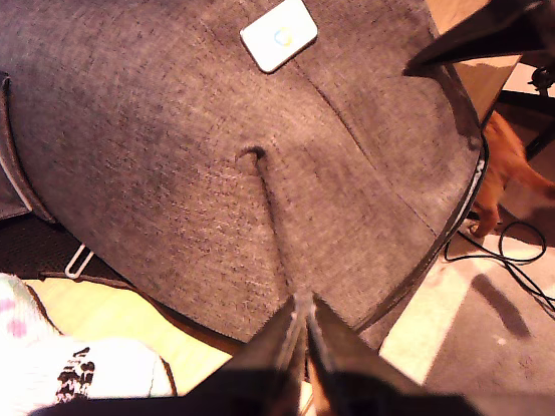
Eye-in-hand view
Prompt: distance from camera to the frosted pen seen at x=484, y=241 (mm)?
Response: The camera can't see the frosted pen from here.

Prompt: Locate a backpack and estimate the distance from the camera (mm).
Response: x=163, y=143, 250 mm

